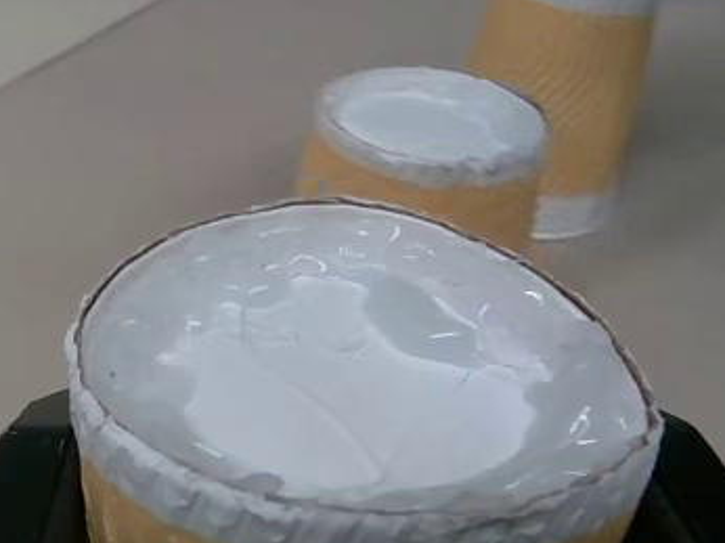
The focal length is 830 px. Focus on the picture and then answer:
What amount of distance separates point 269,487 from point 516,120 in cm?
15.3

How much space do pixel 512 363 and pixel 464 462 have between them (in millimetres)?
15

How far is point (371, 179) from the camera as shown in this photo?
0.183 metres

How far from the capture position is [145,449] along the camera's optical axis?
2.32 inches

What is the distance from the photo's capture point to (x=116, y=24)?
448mm

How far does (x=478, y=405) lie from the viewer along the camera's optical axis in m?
0.073

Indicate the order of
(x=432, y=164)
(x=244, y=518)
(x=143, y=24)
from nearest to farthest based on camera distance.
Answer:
1. (x=244, y=518)
2. (x=432, y=164)
3. (x=143, y=24)

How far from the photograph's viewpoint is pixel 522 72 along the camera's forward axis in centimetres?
28.1

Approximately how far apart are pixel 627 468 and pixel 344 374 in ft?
0.081

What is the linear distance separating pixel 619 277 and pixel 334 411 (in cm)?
24.2

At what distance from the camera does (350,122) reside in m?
0.189

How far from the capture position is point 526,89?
28.2 cm

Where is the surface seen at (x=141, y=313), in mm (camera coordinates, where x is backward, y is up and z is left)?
(-77, -4, 21)

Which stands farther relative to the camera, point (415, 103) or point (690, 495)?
point (415, 103)

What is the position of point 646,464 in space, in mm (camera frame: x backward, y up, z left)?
(-71, -16, -23)

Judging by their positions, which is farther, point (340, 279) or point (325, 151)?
point (325, 151)

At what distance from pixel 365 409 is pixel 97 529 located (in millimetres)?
25

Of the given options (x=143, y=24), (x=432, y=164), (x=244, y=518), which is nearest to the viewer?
(x=244, y=518)

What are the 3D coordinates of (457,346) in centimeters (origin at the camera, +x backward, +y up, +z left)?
(-8.0, -0.7, -0.9)

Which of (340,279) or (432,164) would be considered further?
(432,164)

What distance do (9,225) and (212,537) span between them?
25.2 centimetres

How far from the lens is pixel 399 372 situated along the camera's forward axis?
0.076m

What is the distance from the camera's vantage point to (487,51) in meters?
0.288
